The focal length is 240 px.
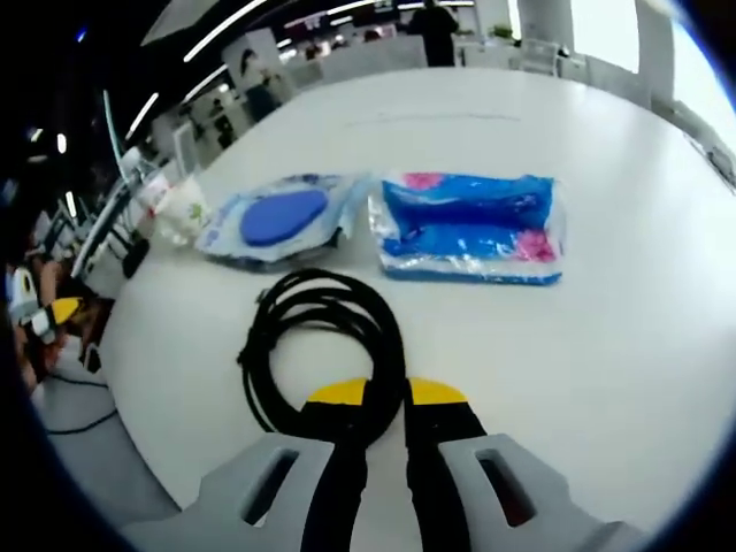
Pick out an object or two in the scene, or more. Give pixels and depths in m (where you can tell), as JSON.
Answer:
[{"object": "blue plastic packet", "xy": [470, 224], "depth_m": 0.161}, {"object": "coiled black cable", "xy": [262, 345]}]

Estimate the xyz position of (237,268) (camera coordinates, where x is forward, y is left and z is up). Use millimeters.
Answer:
(210, 138, 1)

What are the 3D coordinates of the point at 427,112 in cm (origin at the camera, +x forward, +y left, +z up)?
(33.3, -7.8, 25.8)

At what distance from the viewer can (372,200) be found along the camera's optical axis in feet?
0.551

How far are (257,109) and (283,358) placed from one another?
3678mm

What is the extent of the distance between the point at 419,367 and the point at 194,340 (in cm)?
19.7

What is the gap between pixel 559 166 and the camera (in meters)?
0.194

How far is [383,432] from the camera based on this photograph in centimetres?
10.6

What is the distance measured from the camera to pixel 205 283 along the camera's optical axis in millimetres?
212

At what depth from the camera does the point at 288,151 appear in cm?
36.4

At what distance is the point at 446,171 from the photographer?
219 mm

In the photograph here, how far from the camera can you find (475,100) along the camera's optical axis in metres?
0.344

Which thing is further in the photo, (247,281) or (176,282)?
(176,282)

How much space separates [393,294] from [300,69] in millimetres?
3033

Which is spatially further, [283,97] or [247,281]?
[283,97]

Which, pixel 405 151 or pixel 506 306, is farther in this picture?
pixel 405 151

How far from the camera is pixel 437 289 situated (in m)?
0.150

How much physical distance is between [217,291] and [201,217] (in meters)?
0.118
